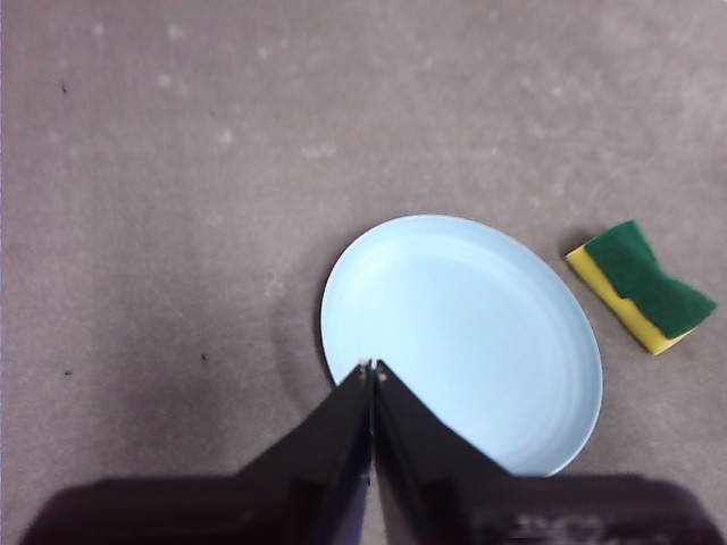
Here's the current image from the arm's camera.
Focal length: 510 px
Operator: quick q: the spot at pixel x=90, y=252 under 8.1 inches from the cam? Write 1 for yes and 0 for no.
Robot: 0
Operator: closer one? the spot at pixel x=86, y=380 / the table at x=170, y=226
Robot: the spot at pixel x=86, y=380
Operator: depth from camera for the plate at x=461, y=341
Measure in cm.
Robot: ~37.7 centimeters
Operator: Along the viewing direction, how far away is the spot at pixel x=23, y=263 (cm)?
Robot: ~32.7 centimeters
